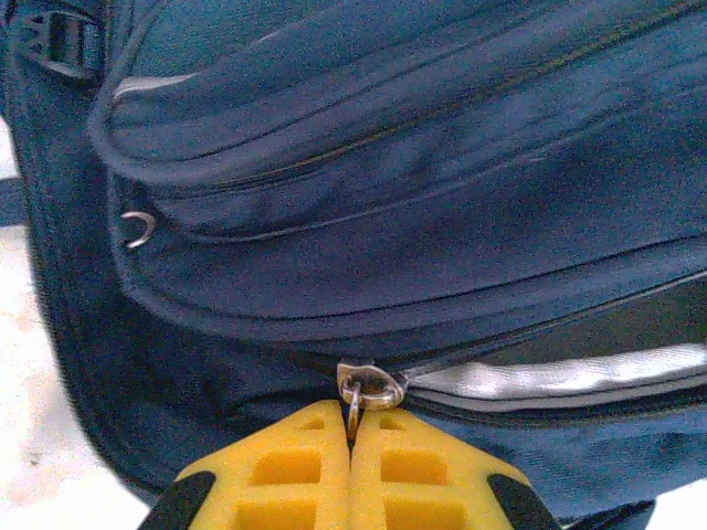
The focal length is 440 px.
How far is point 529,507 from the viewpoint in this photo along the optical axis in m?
0.056

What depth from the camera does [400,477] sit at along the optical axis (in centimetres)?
7.3

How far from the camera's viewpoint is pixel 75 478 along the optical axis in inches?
7.19

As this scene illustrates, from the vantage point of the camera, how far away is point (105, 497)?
183mm

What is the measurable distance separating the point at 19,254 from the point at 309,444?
7.81 inches

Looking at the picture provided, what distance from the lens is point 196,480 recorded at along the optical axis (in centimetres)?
6.2

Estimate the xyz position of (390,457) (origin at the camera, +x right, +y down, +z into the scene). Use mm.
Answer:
(7, 31, 71)

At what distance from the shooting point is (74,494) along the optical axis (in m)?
0.181

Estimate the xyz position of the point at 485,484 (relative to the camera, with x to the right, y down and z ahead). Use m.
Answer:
(0.020, 0.031, 0.061)

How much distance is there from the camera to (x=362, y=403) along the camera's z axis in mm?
87

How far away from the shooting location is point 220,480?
62 mm

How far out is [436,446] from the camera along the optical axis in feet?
0.235

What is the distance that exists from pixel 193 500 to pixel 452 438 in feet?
0.138

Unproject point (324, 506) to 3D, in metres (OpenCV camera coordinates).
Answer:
(-0.003, 0.031, 0.056)
